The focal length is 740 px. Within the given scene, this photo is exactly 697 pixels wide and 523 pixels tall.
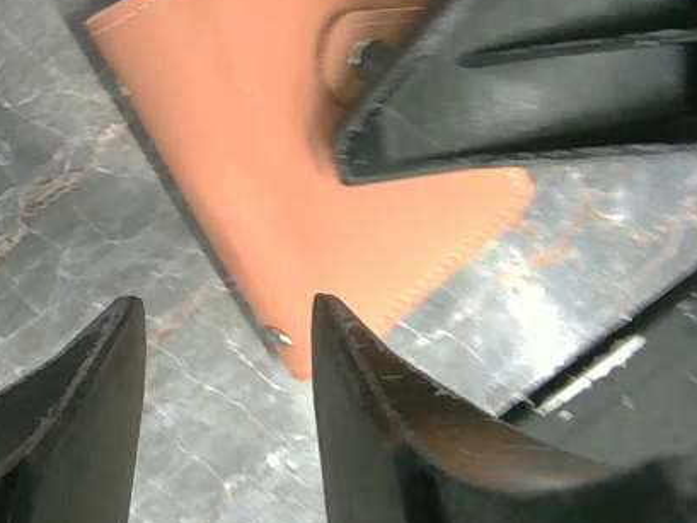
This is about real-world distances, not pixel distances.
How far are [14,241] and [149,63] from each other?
0.166 feet

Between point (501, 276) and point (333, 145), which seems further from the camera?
point (501, 276)

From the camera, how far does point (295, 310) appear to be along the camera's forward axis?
0.187 m

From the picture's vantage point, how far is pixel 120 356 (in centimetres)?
10.9

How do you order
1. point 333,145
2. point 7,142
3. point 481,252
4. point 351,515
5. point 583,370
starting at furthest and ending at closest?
point 583,370 > point 481,252 > point 333,145 > point 7,142 > point 351,515

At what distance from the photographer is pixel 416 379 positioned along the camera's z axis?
103 millimetres

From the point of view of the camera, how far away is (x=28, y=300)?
6.42 inches

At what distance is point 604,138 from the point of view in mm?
169

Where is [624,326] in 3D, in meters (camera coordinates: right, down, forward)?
(0.091, 0.021, 0.266)

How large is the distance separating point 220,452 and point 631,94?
0.134 meters

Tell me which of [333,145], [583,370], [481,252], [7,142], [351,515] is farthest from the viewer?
[583,370]

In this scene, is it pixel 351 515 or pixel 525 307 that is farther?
pixel 525 307

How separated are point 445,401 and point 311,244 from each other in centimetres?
9.2

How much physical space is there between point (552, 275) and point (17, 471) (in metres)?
0.201

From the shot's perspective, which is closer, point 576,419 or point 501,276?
point 501,276

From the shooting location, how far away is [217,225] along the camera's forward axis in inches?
6.77

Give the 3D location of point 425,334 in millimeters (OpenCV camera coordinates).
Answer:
(21, 21, 225)

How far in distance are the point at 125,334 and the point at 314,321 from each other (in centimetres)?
3.4

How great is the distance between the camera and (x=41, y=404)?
0.087 metres

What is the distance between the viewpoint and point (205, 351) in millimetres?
190

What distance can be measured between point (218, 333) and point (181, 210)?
0.035 m

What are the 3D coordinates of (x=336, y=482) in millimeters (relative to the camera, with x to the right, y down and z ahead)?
(-2, 32, 110)

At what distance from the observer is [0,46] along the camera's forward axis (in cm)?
14.4
